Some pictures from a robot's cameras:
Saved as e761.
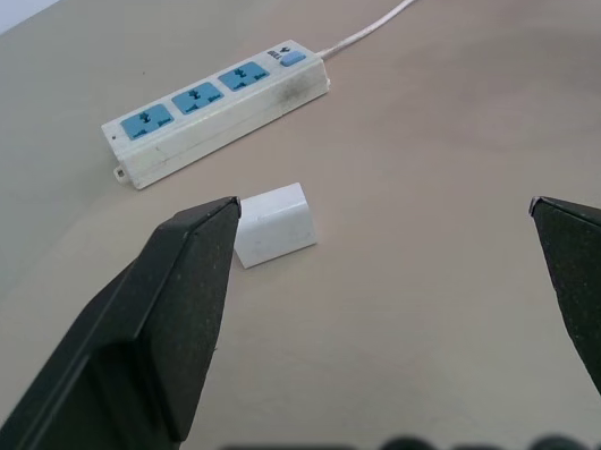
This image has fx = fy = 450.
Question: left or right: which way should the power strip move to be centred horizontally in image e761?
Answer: right

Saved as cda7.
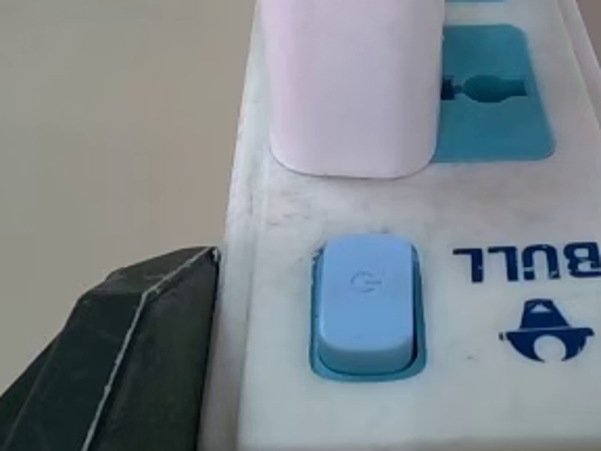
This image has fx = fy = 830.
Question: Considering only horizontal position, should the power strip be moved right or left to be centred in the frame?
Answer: left

